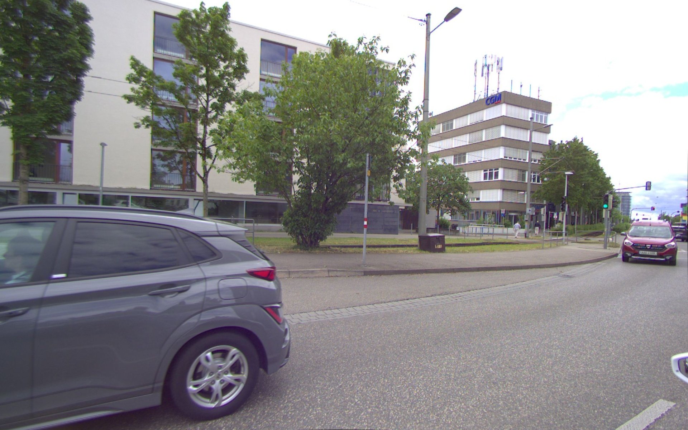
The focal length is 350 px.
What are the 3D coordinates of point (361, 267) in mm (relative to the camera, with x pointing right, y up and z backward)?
(377, -1244, -9167)

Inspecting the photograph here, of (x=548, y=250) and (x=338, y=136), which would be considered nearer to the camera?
(x=338, y=136)

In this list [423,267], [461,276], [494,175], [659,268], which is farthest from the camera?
[494,175]

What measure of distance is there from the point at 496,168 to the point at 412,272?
176 ft

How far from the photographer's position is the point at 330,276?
26.9ft

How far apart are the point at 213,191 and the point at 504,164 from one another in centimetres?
4948

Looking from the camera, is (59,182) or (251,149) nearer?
(251,149)

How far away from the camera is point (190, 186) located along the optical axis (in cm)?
2301

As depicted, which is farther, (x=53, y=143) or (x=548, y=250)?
(x=53, y=143)

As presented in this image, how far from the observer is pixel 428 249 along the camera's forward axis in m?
13.8

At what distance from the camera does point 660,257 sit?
624 inches

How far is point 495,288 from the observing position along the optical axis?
8.08 m

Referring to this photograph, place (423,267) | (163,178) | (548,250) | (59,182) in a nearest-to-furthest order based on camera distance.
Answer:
1. (423,267)
2. (548,250)
3. (59,182)
4. (163,178)

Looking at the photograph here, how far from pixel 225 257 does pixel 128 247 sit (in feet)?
2.42

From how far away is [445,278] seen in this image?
891 cm

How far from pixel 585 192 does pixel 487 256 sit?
72881 mm

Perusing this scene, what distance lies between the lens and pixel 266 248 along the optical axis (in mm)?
3003

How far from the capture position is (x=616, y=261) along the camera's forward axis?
45.8 ft

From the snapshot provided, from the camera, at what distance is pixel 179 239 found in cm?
269

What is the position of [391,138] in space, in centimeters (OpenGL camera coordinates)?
(138, 237, -1097)

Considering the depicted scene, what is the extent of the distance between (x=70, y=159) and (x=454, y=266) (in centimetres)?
2166

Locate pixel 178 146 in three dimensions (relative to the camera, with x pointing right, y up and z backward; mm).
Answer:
(-8942, 3668, -18764)

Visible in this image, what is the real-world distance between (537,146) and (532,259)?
184ft
